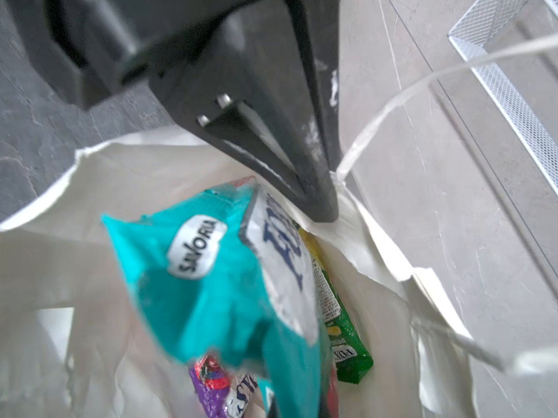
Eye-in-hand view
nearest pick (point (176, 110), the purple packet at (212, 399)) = point (176, 110)
